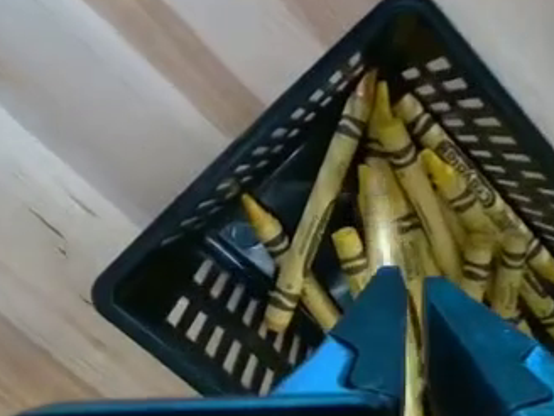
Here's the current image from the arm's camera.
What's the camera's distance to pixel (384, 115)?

about 16.9 cm

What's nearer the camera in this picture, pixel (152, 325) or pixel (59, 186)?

pixel (152, 325)

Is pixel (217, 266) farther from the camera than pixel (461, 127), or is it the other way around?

pixel (217, 266)

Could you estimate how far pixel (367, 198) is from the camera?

about 17.2 cm

